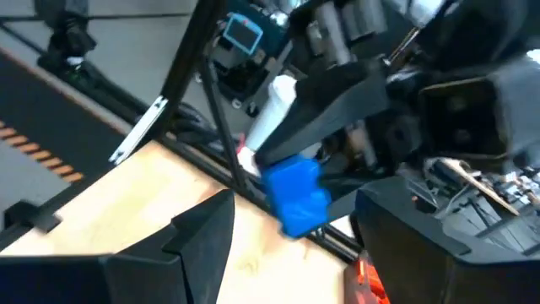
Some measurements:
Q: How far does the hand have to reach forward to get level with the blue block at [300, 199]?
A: 0.8 centimeters.
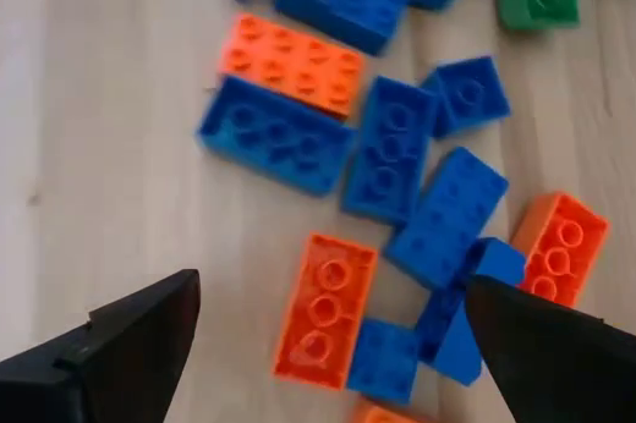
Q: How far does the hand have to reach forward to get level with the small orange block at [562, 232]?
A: 8.4 centimeters.
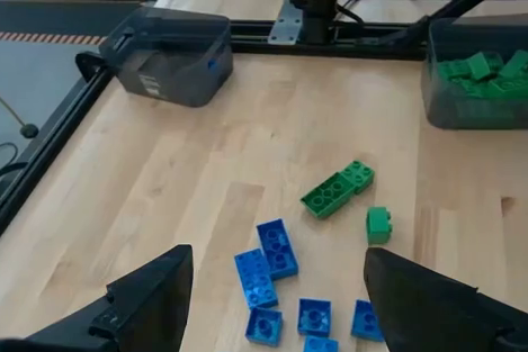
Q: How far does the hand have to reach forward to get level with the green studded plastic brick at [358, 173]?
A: 34.5 centimeters.
